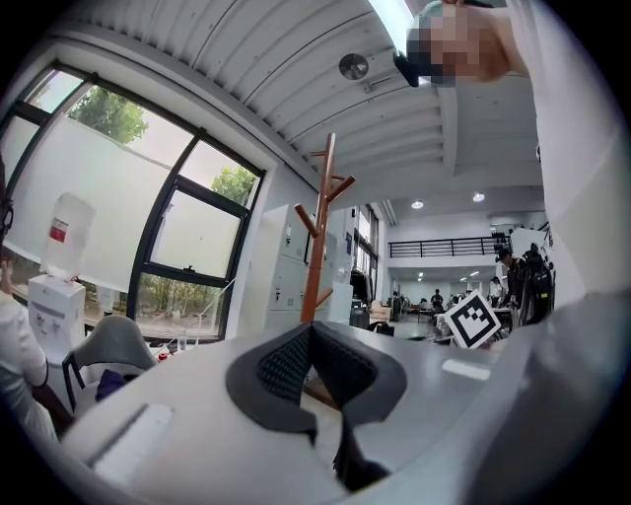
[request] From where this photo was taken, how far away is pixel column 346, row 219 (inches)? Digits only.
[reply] 132.5
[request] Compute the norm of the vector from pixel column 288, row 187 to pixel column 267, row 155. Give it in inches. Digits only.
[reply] 19.5
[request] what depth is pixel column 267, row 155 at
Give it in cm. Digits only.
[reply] 160.4
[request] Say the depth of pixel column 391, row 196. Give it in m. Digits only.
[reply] 2.089
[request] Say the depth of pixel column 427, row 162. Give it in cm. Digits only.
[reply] 162.3
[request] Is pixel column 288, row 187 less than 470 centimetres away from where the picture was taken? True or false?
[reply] True.
